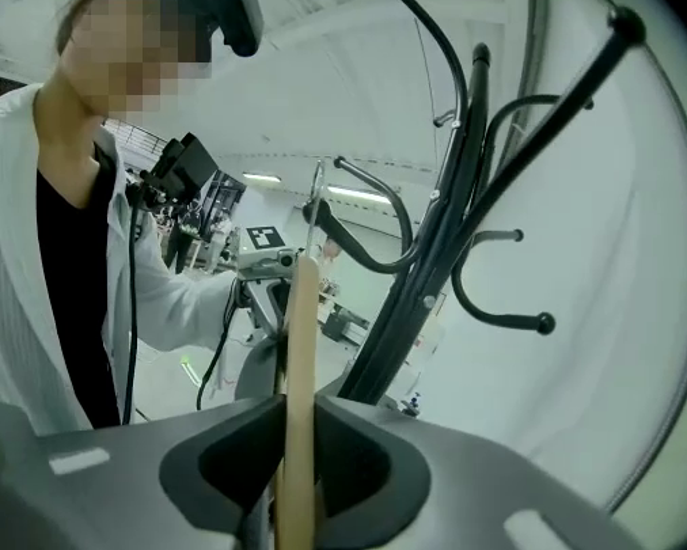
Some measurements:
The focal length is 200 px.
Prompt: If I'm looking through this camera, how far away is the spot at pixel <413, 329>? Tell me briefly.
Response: 0.22m from the camera.

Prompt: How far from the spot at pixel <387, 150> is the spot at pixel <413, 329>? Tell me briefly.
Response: Just about 2.51m.

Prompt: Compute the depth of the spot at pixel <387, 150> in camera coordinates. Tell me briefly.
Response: 2.20m.

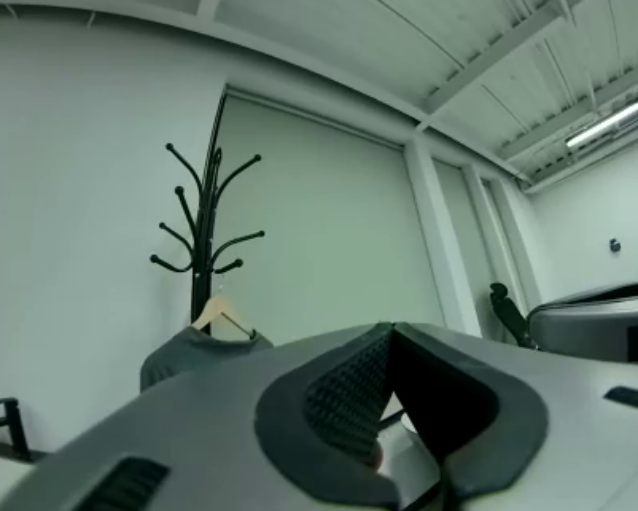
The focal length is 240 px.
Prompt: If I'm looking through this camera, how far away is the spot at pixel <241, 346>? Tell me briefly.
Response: 0.64m from the camera.

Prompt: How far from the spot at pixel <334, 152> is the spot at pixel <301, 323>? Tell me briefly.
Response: Just about 1.13m.

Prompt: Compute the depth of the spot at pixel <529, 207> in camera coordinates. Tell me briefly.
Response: 2.99m.

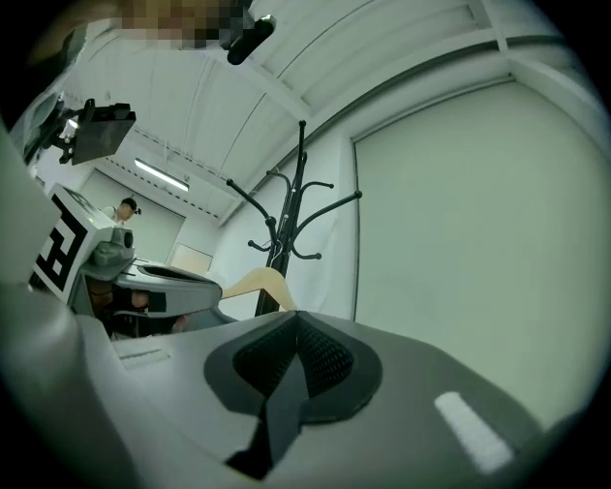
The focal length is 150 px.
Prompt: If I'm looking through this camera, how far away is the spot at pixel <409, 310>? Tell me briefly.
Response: 0.45m from the camera.

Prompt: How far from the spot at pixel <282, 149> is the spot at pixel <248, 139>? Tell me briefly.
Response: Just about 0.53m.

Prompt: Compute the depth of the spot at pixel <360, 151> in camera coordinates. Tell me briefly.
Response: 0.98m.

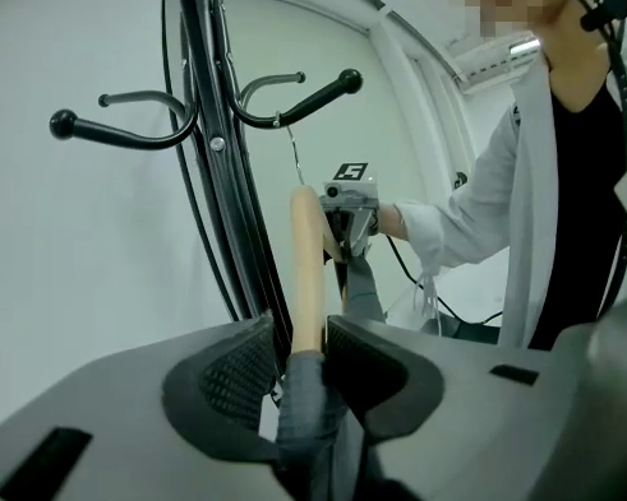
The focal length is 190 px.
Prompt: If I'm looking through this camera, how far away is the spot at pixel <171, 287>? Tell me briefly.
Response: 0.34m from the camera.

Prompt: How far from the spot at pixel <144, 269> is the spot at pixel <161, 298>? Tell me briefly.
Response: Just about 0.07m.

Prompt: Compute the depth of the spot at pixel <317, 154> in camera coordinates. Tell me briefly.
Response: 0.74m.

